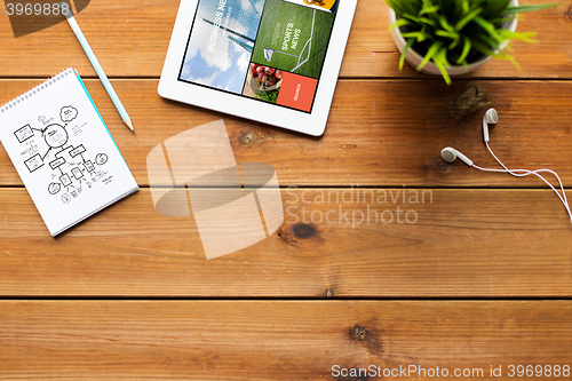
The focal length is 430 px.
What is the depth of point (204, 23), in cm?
47.6
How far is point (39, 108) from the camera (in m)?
0.48
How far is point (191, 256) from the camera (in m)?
0.48
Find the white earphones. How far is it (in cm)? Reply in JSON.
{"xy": [487, 121], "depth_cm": 47.0}
